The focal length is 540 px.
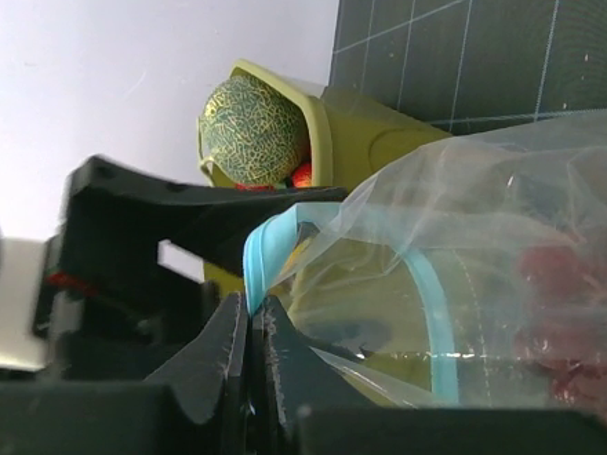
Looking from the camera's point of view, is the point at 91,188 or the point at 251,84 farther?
the point at 251,84

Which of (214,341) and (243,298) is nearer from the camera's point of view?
(214,341)

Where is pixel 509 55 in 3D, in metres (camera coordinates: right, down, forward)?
(0.156, -0.130, 0.424)

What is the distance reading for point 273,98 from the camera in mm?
533

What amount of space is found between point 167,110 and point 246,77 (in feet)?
0.890

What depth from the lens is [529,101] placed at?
1.313 ft

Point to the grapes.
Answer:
(604, 295)

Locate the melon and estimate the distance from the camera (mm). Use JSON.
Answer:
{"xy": [251, 138], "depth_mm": 533}

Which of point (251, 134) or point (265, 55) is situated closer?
point (251, 134)

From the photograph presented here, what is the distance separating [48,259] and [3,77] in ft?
2.016

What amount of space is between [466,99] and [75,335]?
391mm

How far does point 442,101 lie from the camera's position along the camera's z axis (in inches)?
19.89

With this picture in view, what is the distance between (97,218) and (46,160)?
1.902 feet

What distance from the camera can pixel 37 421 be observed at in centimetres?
3.1

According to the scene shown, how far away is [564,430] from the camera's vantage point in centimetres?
3.4

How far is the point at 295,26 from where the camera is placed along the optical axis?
0.808 metres

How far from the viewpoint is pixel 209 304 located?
10.35 inches

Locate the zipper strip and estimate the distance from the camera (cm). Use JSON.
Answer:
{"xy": [266, 264], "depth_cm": 14.0}

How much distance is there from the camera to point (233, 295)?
13.5cm

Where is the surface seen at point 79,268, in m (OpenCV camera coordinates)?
(-0.089, 0.016, 0.209)
